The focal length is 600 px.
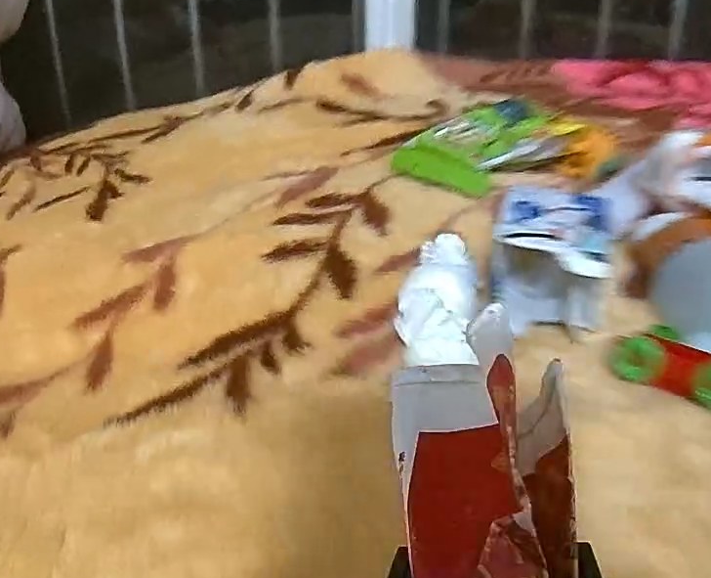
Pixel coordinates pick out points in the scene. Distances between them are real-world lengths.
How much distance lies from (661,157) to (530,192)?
94 mm

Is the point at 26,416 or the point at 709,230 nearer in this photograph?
the point at 26,416

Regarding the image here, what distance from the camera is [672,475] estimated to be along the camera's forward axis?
180 millimetres

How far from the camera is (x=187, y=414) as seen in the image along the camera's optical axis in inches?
9.45

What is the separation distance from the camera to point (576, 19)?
0.73m

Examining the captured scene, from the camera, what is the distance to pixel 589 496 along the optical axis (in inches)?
6.93

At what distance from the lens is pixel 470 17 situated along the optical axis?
74.3cm

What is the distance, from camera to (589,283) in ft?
0.88

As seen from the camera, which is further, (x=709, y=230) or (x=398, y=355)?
(x=709, y=230)

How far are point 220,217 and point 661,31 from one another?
684mm

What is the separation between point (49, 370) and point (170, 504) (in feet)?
0.46

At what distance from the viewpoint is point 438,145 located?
1.326 feet

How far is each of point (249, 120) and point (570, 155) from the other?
29.5 centimetres

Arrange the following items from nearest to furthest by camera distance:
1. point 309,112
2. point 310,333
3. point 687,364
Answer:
point 687,364
point 310,333
point 309,112

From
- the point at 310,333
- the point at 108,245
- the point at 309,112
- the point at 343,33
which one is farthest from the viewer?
the point at 343,33

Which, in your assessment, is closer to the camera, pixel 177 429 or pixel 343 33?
pixel 177 429

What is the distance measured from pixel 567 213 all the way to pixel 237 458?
7.59 inches

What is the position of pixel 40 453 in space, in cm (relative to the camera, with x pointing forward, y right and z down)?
(22.6, -13.8, 6.0)

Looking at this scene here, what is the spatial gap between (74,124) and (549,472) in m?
0.91

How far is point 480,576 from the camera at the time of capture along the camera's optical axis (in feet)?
0.25

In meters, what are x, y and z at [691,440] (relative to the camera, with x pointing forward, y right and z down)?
(0.195, 0.126, 0.054)

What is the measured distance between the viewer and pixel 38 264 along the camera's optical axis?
36.8 centimetres

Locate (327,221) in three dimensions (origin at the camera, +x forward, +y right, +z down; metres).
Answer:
(0.373, -0.018, -0.042)
